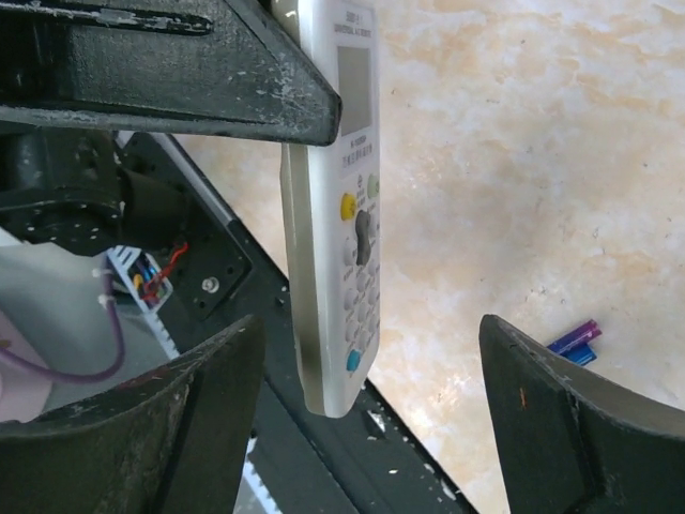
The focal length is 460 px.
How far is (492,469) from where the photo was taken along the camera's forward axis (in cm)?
28.5

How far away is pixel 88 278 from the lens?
1.610 ft

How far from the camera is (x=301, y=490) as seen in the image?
0.343 metres

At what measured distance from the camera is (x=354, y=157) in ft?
0.435

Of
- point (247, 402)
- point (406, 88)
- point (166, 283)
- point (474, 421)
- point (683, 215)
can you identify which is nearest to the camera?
point (247, 402)

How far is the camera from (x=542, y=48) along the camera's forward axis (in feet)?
0.982

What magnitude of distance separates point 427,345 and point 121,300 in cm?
30.8

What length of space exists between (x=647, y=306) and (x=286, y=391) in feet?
0.843

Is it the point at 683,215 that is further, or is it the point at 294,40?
the point at 683,215

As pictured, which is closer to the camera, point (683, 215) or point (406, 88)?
point (683, 215)

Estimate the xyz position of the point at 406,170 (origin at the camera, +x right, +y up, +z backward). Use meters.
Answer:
(0.047, 0.063, -0.337)

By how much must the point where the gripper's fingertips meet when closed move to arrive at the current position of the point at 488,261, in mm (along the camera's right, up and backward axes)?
(88, 18, -153)

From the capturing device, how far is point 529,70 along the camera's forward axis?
30.2cm

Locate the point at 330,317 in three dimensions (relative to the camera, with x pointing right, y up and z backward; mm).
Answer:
(-3, -18, -135)

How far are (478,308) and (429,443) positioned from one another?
0.097 meters

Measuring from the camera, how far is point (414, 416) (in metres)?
0.314

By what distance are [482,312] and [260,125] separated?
23.0cm

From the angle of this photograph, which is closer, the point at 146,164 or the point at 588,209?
the point at 588,209

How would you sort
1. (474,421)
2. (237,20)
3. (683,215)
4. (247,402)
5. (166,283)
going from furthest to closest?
(166,283) → (474,421) → (683,215) → (247,402) → (237,20)

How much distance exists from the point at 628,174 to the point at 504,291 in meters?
0.104

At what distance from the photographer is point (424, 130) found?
33.4 centimetres

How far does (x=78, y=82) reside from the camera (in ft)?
0.377

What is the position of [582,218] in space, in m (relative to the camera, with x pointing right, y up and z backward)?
(0.150, 0.024, -0.276)

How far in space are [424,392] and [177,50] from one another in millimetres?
265

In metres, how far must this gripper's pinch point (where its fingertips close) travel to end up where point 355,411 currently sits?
0.207

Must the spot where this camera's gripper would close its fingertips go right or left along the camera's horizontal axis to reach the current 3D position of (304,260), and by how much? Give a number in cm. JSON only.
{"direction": "left", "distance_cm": 2.0}

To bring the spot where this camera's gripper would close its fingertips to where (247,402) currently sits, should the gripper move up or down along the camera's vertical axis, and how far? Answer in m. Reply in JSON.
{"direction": "down", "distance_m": 0.019}
